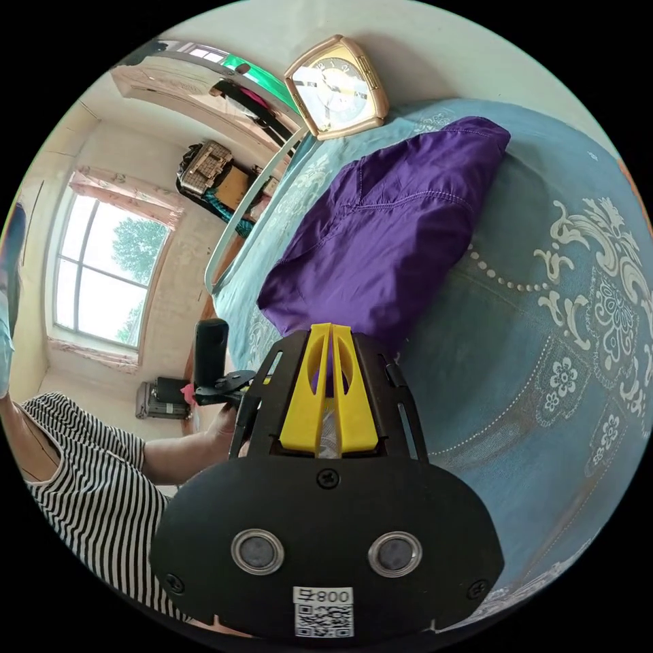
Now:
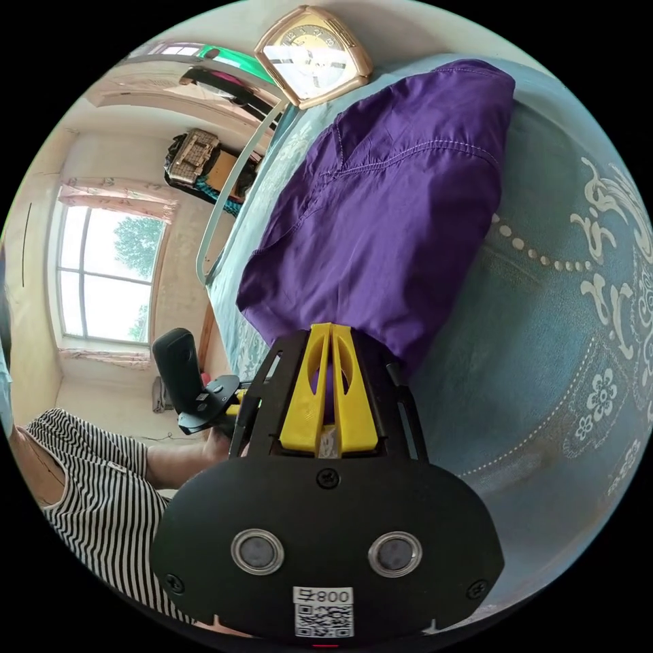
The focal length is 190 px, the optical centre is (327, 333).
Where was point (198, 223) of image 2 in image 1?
[202, 234]
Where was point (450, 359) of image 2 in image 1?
[441, 354]
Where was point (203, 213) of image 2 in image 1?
[207, 225]
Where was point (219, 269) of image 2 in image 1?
[228, 280]
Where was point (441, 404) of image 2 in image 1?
[436, 388]
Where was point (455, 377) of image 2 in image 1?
[445, 367]
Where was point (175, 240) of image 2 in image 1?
[177, 247]
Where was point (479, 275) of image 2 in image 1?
[462, 296]
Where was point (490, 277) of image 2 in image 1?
[469, 297]
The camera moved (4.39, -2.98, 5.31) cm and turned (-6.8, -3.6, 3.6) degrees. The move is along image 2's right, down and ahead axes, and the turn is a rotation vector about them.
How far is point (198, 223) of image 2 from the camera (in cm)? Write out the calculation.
In image 1: (202, 234)
Lens distortion: too large to triangulate
Depth ≈ 209.8 cm
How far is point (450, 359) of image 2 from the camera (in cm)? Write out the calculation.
In image 1: (441, 354)
Lens distortion: too large to triangulate
Depth ≈ 14.4 cm
